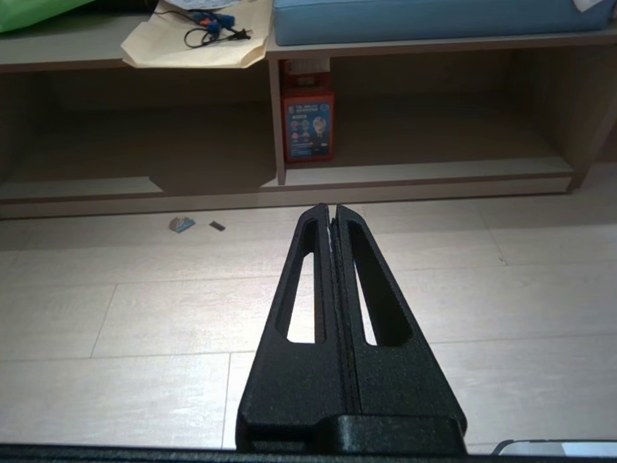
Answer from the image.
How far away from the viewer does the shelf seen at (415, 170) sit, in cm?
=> Its depth is about 115.1 centimetres.
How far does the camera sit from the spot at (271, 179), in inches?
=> It's 44.5 inches away.
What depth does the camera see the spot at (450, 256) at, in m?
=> The camera is 1.017 metres from the spot at (450, 256).
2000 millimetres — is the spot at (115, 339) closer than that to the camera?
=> Yes.
